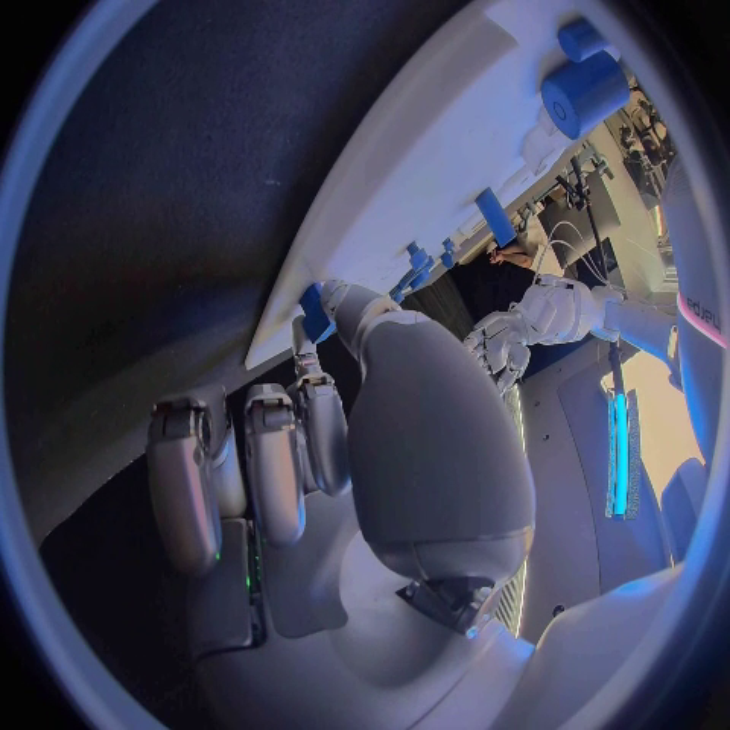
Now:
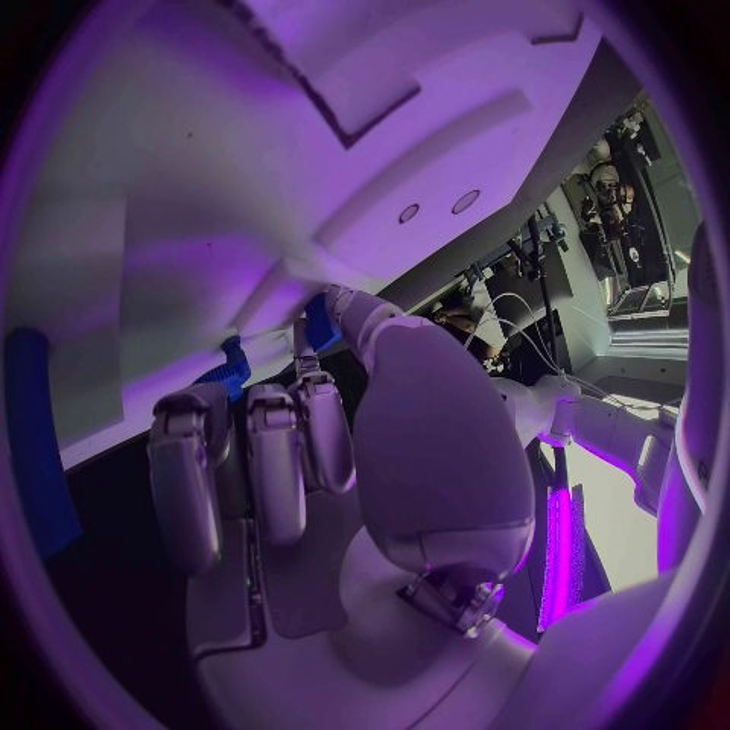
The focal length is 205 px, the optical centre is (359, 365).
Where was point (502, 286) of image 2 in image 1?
[556, 216]
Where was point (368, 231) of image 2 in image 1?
[511, 193]
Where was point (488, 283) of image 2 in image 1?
[541, 217]
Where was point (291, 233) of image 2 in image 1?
[495, 194]
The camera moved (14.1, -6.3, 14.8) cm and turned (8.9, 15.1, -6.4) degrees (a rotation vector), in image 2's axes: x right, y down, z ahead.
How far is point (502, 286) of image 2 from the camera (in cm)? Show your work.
Same point in image 1: (556, 216)
Lens distortion: too large to triangulate
Depth ≈ 111.7 cm
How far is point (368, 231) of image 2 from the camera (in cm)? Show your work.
Same point in image 1: (511, 193)
Lens distortion: too large to triangulate
Depth ≈ 9.4 cm
